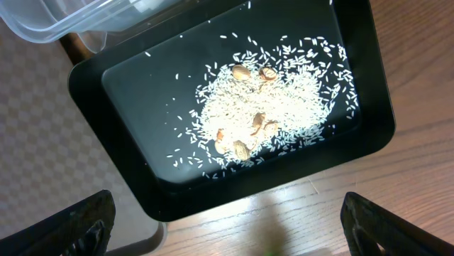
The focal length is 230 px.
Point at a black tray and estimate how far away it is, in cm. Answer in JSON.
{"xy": [174, 193], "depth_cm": 29.0}
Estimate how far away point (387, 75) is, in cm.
23.8
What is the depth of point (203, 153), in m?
0.271
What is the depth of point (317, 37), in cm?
22.6
